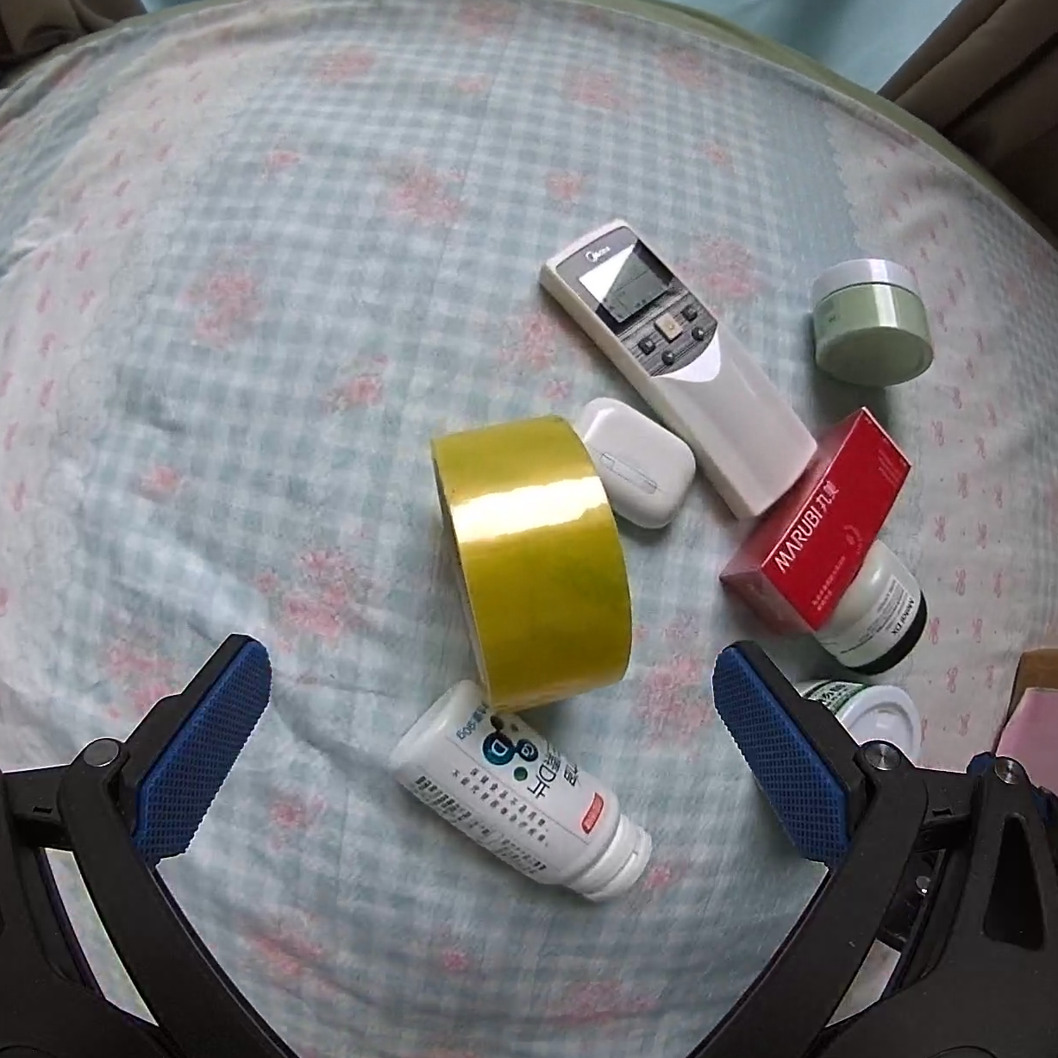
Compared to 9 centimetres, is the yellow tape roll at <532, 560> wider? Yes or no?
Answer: No
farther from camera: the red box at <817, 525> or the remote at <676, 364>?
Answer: The remote sits farther back.
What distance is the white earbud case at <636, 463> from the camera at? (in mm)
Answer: The depth is 216 millimetres.
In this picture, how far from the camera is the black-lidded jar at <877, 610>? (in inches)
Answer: The camera is 7.1 inches from the black-lidded jar at <877, 610>.
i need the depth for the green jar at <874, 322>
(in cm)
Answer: Estimated at 19.6 centimetres.
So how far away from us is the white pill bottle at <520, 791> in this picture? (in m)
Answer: Its depth is about 0.162 metres.
